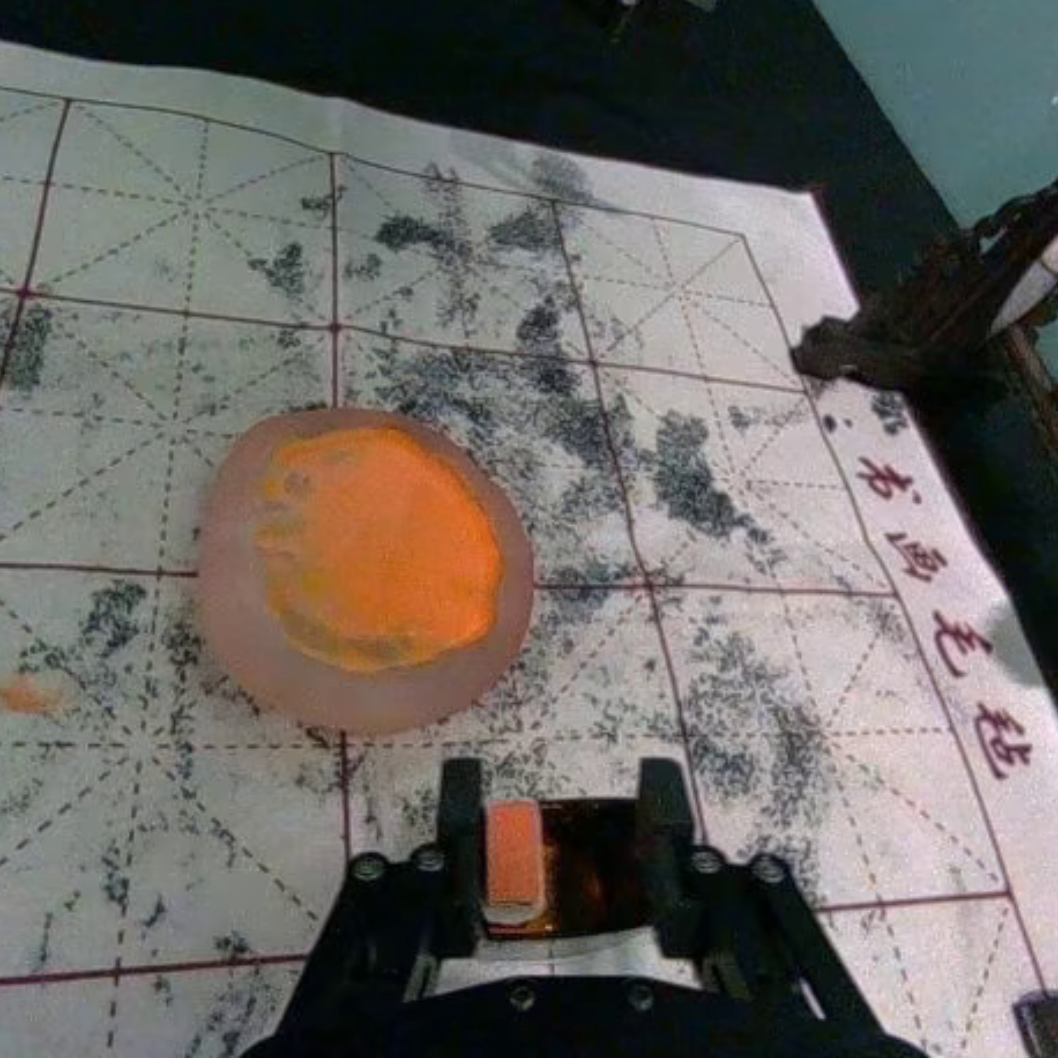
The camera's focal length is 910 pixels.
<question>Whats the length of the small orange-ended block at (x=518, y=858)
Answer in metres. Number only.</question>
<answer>0.016</answer>
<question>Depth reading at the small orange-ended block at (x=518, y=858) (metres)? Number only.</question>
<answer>0.144</answer>
